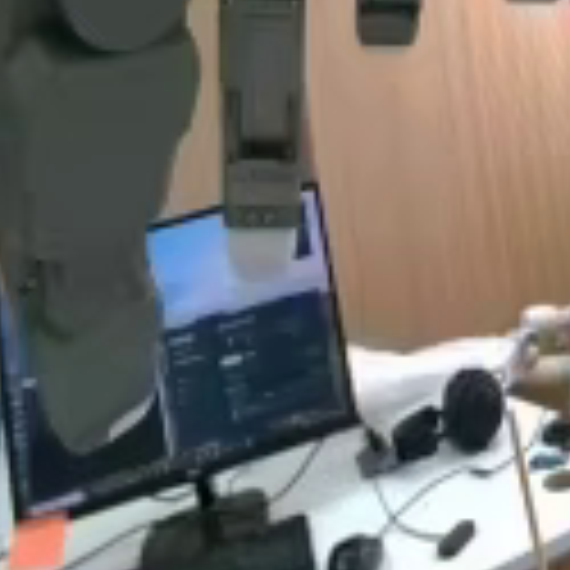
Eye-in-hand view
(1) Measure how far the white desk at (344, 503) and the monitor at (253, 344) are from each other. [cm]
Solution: Somewhere around 24.8 cm.
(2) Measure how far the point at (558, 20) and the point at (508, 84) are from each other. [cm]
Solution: Somewhere around 42.2 cm.
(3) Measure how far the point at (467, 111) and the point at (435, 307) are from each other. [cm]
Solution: Somewhere around 72.5 cm.
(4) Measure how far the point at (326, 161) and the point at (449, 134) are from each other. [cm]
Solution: Somewhere around 61.0 cm.
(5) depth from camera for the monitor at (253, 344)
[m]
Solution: 1.071 m or so.
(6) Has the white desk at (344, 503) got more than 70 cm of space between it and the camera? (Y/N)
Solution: Y
